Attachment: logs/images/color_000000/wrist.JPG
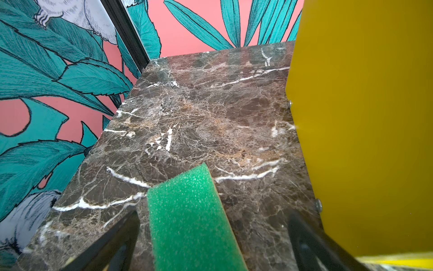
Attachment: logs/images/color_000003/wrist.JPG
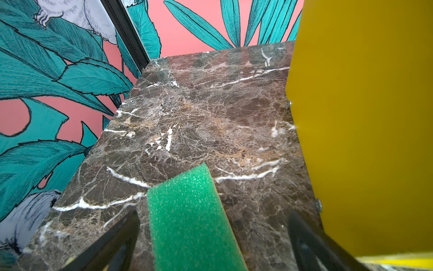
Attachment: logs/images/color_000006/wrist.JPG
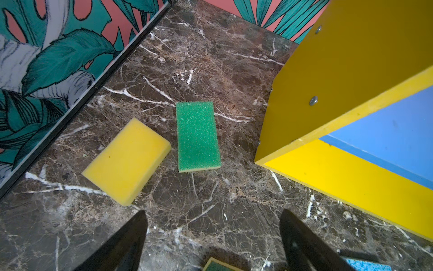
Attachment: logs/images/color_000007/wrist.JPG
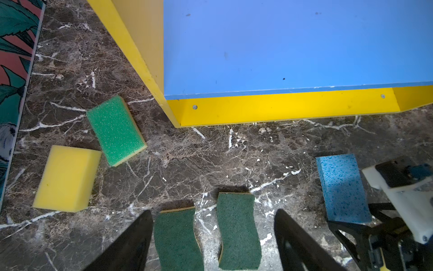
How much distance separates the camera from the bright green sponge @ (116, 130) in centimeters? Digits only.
29.2
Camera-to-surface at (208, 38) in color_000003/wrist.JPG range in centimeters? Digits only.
39.1
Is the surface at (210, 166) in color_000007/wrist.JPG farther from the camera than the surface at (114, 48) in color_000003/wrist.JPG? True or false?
False
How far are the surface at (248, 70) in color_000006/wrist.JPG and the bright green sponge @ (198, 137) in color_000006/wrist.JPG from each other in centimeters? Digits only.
21.0
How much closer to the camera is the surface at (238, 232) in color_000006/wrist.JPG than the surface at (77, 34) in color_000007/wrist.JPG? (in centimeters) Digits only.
12.7
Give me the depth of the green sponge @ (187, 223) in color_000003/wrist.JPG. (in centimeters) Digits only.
13.6
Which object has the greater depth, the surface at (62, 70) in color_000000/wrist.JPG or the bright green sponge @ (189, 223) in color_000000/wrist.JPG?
surface at (62, 70) in color_000000/wrist.JPG
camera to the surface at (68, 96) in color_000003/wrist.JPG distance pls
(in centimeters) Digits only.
26.8
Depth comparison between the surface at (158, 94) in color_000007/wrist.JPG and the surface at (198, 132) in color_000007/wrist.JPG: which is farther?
surface at (198, 132) in color_000007/wrist.JPG
